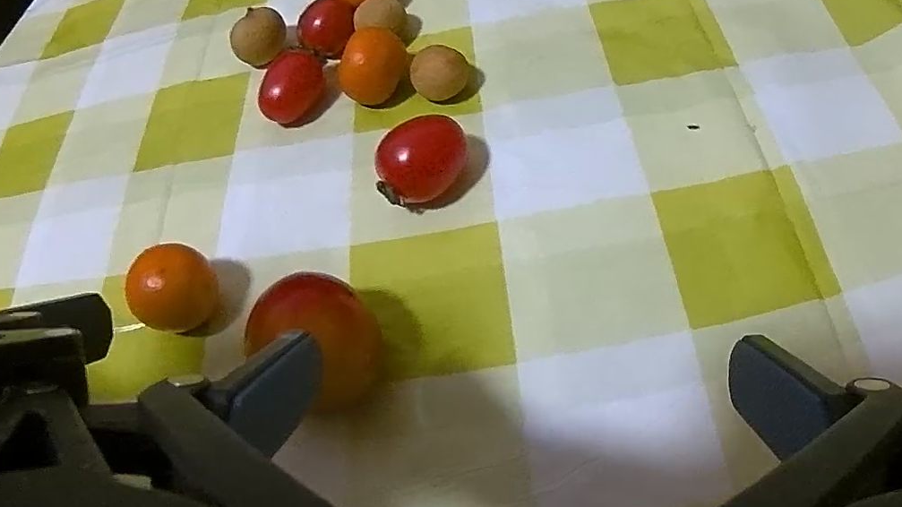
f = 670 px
Question: Looking at the red tomato near [420, 159], how wide is it?
Answer: I'd say 3.5 centimetres.

